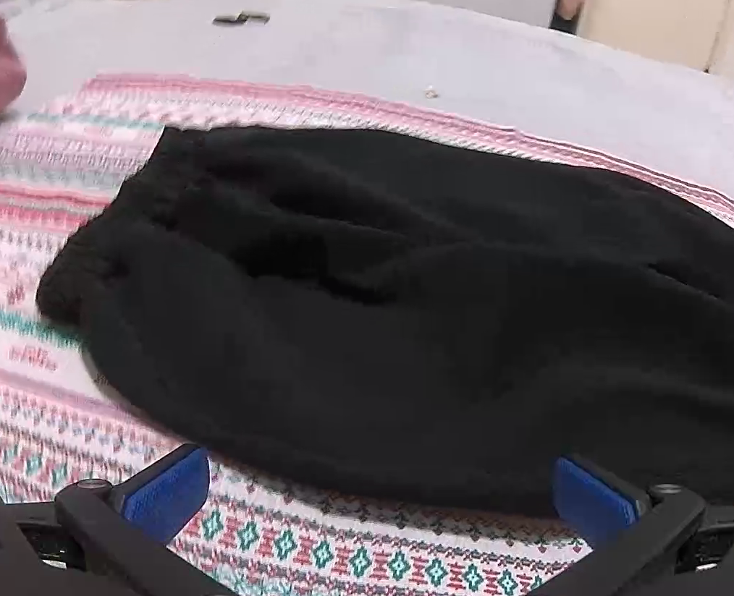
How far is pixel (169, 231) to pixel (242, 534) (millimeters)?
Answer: Somewhere around 211 mm.
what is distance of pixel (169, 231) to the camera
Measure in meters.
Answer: 0.341 m or so.
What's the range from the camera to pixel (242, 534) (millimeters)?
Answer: The depth is 209 mm.
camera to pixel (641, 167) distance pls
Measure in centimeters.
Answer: About 57.6 cm from the camera.
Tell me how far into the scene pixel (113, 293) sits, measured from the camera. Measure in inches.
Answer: I'd say 11.8 in.
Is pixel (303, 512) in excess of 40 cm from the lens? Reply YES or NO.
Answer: NO
